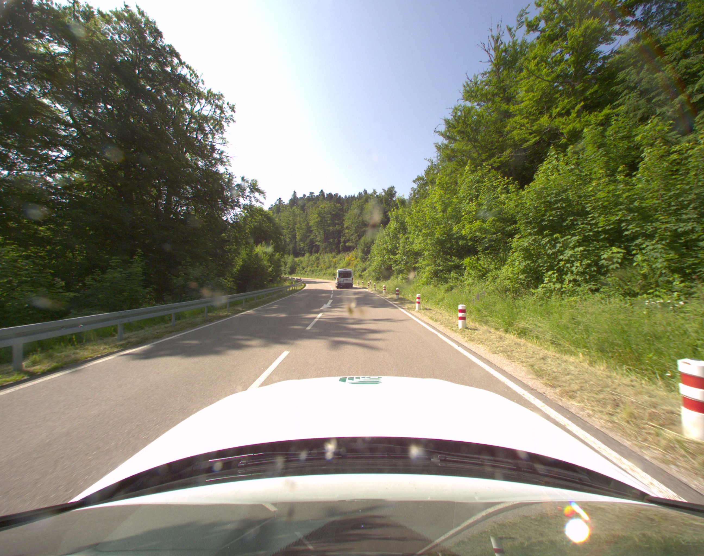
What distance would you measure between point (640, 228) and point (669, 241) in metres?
2.09

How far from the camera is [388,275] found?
35.0 m

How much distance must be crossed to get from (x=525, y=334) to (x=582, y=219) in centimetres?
459

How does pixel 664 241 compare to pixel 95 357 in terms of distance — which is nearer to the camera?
pixel 95 357

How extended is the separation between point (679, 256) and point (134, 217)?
102ft

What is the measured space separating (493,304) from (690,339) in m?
6.17

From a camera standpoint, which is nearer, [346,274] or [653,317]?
[653,317]

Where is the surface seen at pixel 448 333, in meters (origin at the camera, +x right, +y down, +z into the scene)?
(2.49, 1.53, 7.14)

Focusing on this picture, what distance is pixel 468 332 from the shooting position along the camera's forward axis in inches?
271

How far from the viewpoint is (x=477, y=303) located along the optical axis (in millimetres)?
10351

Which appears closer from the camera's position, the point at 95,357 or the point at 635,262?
the point at 95,357

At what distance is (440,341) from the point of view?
6.21 m

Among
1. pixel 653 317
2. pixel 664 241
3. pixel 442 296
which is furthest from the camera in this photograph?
pixel 442 296

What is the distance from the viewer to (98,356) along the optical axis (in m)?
5.54

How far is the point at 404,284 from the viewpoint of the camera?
81.9ft

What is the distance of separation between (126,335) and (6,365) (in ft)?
8.42

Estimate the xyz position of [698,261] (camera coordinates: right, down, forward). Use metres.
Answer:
(7.18, -0.32, 5.54)

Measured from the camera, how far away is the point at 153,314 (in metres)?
7.71

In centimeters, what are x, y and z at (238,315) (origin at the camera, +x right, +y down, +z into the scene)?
(-512, 167, 1136)

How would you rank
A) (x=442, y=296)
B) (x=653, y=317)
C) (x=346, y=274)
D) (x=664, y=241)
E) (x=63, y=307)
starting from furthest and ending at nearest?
(x=346, y=274) > (x=442, y=296) > (x=63, y=307) > (x=664, y=241) > (x=653, y=317)

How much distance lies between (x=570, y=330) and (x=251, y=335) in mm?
7763

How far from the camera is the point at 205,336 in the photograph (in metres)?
7.13

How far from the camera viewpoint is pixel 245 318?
10452 millimetres
